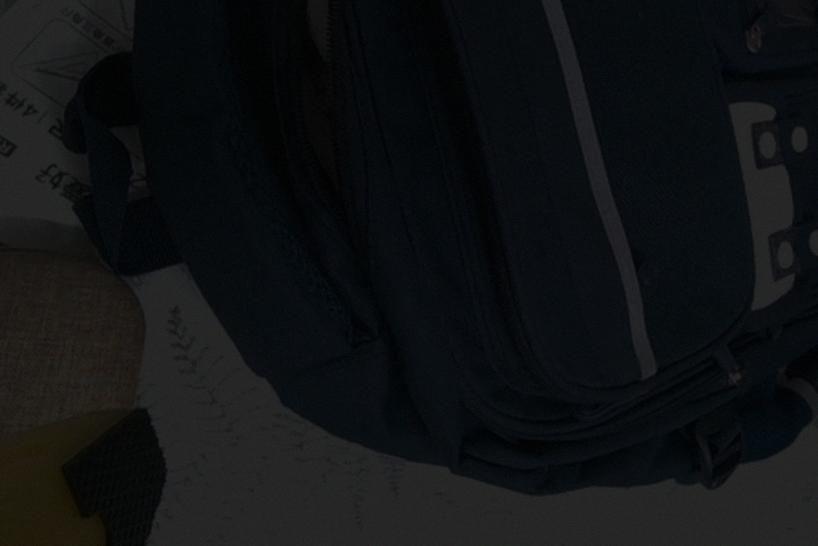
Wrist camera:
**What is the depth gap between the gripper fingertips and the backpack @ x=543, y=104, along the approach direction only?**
~18.7 centimeters

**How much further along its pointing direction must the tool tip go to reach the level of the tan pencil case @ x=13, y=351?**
~8.1 centimeters

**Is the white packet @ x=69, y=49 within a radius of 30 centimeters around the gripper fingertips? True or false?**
True

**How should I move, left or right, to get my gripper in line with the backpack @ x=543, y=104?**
Right

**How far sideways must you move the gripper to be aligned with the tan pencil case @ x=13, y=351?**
Left by 13.2 centimeters

